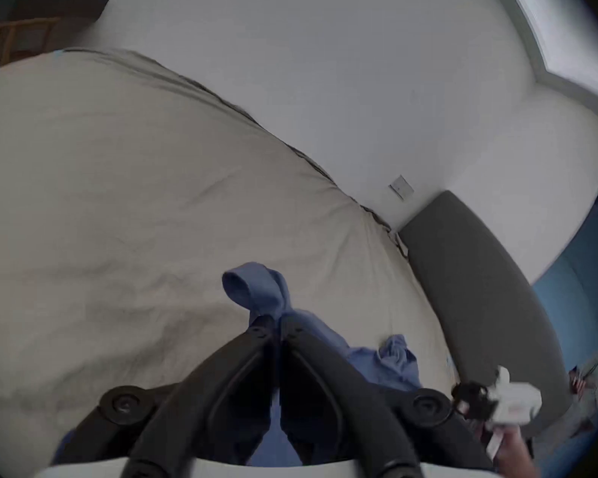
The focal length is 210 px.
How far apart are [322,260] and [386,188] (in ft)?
3.009

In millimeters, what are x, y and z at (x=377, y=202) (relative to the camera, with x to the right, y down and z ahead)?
(489, -217, 1262)

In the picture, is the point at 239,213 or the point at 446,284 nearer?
the point at 239,213

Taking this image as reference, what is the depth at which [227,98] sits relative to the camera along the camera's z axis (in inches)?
31.53

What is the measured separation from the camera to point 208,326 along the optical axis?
0.216 meters

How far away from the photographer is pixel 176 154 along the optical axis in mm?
356

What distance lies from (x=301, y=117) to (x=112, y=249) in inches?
37.68

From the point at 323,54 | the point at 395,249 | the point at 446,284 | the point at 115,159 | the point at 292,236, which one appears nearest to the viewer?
the point at 115,159

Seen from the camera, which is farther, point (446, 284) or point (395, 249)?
point (395, 249)

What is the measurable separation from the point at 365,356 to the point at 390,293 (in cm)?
36.4

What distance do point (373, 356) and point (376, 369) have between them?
0.029 meters

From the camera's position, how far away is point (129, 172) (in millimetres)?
249

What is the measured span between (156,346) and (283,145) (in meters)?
0.959

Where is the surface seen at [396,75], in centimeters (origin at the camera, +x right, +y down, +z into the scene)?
(49.2, -76.5, 76.5)

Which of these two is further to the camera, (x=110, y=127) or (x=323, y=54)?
(x=323, y=54)

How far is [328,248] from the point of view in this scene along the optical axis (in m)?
0.553

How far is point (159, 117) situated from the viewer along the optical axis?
0.386 meters

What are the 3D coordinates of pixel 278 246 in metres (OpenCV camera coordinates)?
(-0.038, 0.015, 0.408)

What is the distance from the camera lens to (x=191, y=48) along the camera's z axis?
0.607 metres

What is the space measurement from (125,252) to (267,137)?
806mm

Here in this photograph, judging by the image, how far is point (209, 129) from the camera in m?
0.526

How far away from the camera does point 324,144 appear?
100.1 cm

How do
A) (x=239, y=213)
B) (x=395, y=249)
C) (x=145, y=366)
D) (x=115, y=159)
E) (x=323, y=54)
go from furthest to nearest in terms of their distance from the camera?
(x=395, y=249), (x=323, y=54), (x=239, y=213), (x=115, y=159), (x=145, y=366)
